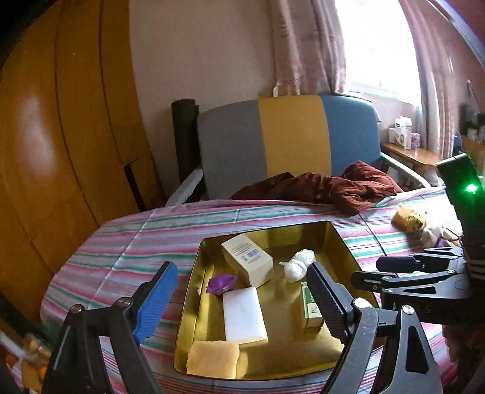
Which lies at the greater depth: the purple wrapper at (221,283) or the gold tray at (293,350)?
purple wrapper

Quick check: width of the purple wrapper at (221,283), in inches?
1.7

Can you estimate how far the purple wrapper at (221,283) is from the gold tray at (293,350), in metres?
0.160

